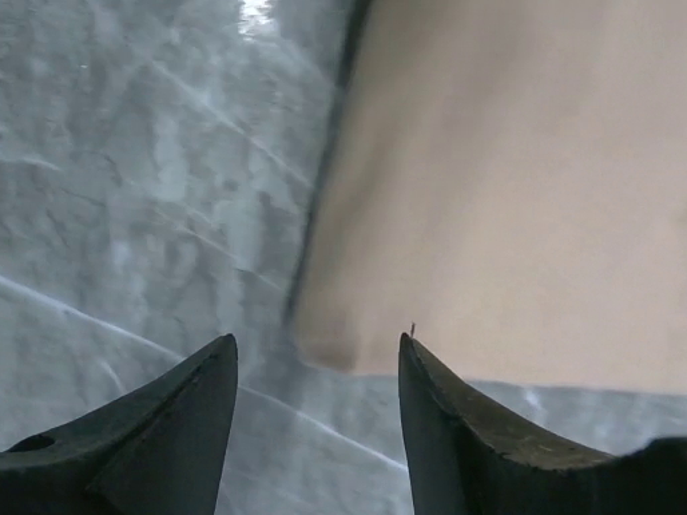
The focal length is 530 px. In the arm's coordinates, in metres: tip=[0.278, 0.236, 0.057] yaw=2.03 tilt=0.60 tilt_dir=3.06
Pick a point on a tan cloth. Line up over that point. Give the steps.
Tan cloth: pixel (535, 201)
Where the gripper would land: (279, 295)
Gap right in the image: about 0.105 m
Gap up in the image: about 0.026 m
Image right, in the arm's axes = (cos(yaw), sin(yaw)) = (cos(2.03), sin(2.03)) = (-0.443, 0.896)
Image up, in the arm's axes = (-sin(yaw), cos(yaw)) = (-0.896, -0.443)
Move = gap right * image right + gap up * image up = 0.105 * (-0.443, 0.896) + 0.026 * (-0.896, -0.443) = (-0.070, 0.083) m
Goal = tip + move = (0.278, 0.236) + (-0.070, 0.083) = (0.208, 0.319) m
Distance to move = sqrt((-0.070)^2 + 0.083^2) = 0.109 m
Lined up before the move (within 0.02 m)? 0.109 >= 0.02, so no
